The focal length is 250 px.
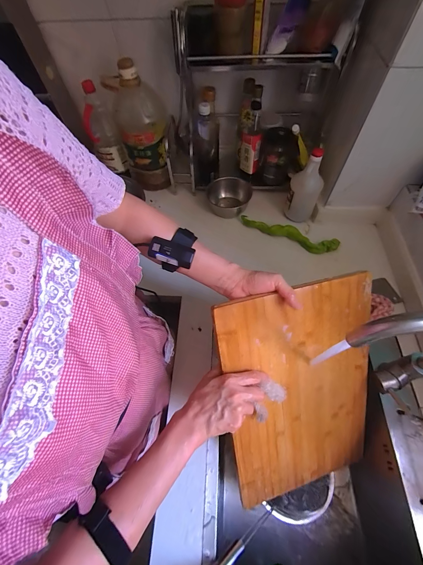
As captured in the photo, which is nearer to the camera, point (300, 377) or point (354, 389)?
point (300, 377)

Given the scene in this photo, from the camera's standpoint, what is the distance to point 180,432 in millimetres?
365

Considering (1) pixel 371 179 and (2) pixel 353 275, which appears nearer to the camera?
(2) pixel 353 275

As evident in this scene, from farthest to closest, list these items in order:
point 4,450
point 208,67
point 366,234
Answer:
point 366,234 → point 208,67 → point 4,450

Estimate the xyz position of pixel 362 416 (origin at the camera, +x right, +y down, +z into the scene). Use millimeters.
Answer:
(338, 300, 558)

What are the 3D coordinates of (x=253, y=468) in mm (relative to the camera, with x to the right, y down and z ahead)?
(85, 375, 501)

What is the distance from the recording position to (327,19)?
0.559 m

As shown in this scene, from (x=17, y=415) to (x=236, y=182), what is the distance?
800mm

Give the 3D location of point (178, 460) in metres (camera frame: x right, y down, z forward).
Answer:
(-0.046, 0.247, 0.346)

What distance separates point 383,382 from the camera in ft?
1.635

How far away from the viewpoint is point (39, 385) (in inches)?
7.22

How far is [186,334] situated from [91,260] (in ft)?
1.695

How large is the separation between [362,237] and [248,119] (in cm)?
52.0

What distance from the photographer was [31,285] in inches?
7.59

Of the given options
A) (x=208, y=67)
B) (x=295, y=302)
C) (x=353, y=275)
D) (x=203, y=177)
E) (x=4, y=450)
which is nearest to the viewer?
(x=4, y=450)

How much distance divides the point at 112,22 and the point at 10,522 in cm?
100.1

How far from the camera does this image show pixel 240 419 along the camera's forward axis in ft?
1.218

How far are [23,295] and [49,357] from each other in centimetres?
5.1

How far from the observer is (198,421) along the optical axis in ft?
1.238

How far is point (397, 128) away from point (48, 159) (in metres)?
0.723

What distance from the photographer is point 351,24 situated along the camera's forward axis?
1.745 ft

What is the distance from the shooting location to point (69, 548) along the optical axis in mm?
262

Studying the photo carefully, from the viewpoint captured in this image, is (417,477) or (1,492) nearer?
(1,492)
